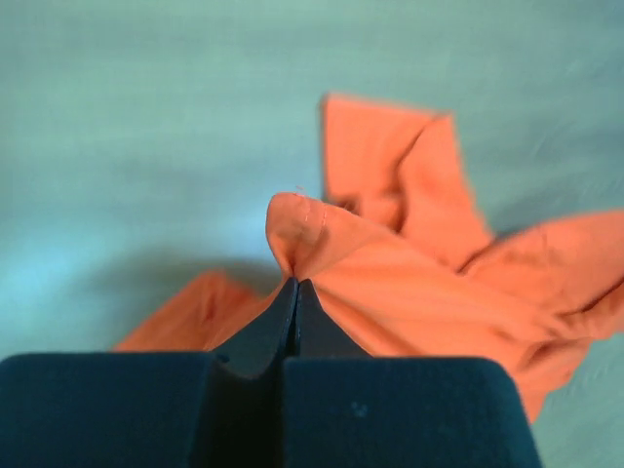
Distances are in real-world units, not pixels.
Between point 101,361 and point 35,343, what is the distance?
0.777ft

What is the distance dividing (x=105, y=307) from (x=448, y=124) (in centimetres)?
32.8

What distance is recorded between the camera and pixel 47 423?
0.030m

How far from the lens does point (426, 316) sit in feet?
1.047

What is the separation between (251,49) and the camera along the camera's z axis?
291 millimetres

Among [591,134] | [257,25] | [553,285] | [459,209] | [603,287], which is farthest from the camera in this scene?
[591,134]

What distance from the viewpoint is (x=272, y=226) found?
146mm

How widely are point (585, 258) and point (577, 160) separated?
129 millimetres

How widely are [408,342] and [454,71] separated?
274 millimetres

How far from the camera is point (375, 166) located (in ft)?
1.090

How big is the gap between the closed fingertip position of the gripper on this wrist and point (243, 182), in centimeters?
15.0

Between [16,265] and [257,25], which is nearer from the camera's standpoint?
[16,265]

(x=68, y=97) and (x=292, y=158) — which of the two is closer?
(x=68, y=97)

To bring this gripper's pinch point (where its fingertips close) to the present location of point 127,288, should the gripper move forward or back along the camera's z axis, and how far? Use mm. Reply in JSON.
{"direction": "forward", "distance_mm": 90}

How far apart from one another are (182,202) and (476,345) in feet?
0.936

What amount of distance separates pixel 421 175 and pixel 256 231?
0.163 meters

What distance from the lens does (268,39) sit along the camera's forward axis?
0.298 meters

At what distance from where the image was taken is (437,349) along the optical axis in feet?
1.082

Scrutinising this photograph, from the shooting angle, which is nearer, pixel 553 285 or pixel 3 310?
pixel 3 310

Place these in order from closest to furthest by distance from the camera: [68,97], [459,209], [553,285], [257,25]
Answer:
[68,97], [257,25], [459,209], [553,285]

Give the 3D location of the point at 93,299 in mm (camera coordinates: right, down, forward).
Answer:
(-135, 37, 231)

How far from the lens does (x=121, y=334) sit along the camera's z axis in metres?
0.236

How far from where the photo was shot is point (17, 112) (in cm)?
22.3

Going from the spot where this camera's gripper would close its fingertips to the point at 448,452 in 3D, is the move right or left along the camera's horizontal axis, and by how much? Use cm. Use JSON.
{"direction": "right", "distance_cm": 1.6}

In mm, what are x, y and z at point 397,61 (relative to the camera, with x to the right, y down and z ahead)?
(77, -165, 354)

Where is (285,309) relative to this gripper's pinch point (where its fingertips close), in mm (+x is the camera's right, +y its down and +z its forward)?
(-2, 1, -41)

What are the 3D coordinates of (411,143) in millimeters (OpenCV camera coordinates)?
(89, -87, 350)
